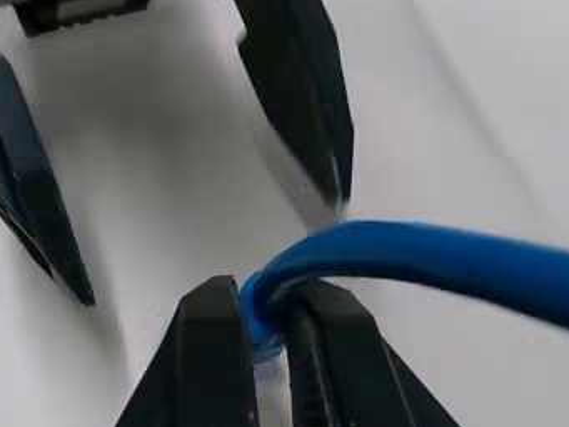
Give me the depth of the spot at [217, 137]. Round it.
20 cm.

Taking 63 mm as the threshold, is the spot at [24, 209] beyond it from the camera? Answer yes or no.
Yes.

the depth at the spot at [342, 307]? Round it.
8 cm.

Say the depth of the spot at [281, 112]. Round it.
16 cm.

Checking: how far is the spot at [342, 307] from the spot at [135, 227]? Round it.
11 cm.

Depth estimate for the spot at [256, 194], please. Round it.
19 cm.

